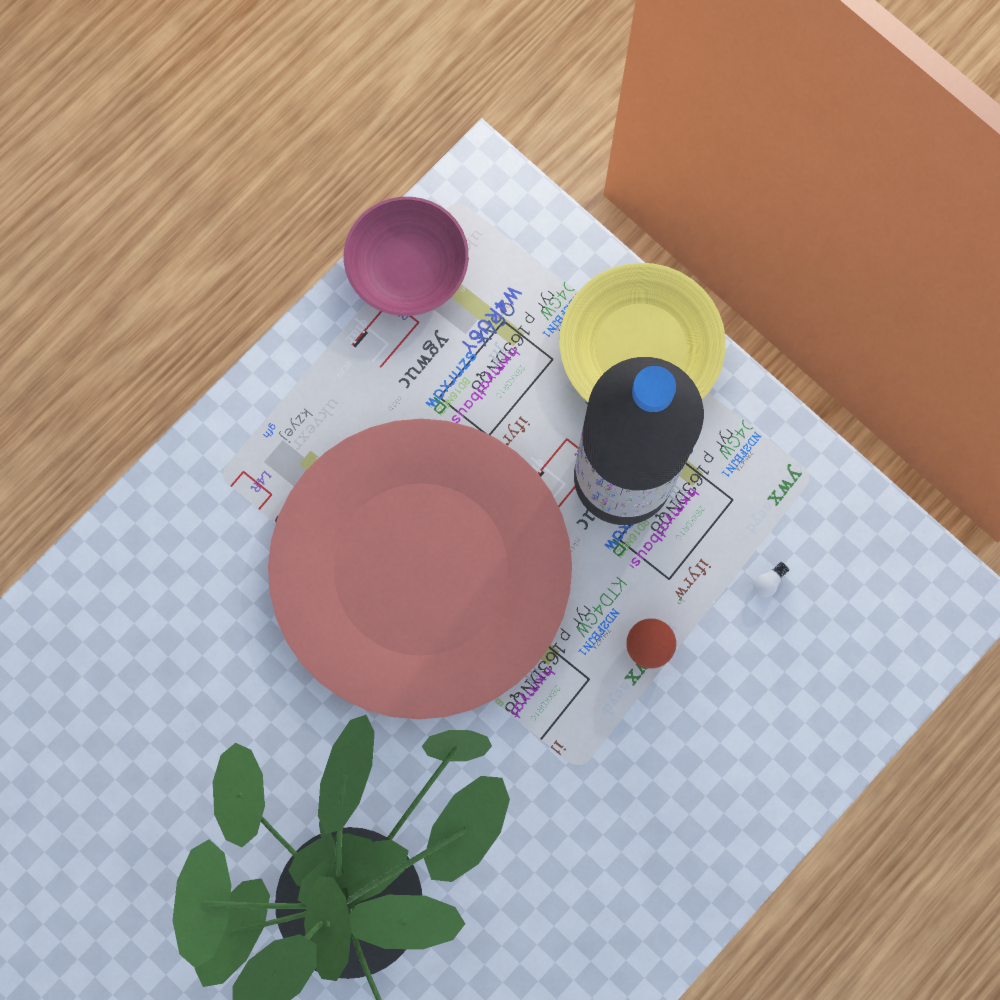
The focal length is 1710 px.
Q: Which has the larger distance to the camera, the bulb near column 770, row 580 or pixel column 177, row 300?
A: Pixel column 177, row 300.
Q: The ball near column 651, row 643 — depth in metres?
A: 1.45 meters.
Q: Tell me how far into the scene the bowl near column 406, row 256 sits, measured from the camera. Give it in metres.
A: 1.55 meters.
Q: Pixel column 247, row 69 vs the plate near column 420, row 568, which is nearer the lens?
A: The plate near column 420, row 568.
